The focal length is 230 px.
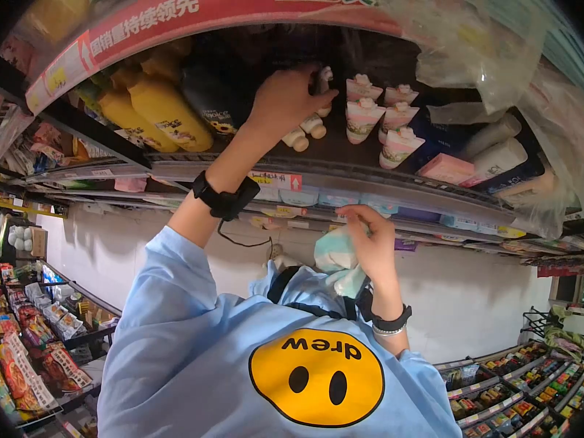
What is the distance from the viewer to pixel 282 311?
1.173 feet

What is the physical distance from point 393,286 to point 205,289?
260 millimetres

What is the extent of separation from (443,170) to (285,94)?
245 mm

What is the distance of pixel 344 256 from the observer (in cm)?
30.1

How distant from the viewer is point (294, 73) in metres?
0.23

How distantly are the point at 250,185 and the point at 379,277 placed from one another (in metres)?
0.22

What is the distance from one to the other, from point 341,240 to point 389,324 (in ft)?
0.52

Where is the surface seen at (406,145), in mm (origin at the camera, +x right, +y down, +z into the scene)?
(157, -102, 269)

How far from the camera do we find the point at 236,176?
0.850ft

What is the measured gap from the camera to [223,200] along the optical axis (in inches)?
10.52

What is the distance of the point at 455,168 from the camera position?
0.840 feet

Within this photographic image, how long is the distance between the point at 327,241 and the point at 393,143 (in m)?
0.17

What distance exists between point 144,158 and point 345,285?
452 mm

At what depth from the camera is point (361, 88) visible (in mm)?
260

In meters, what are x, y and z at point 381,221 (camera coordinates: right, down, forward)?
(0.118, 0.003, 0.281)

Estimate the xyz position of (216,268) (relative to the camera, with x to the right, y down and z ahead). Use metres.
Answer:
(-0.598, 0.386, 1.684)

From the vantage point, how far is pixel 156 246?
0.26 m

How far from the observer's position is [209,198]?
0.25 m
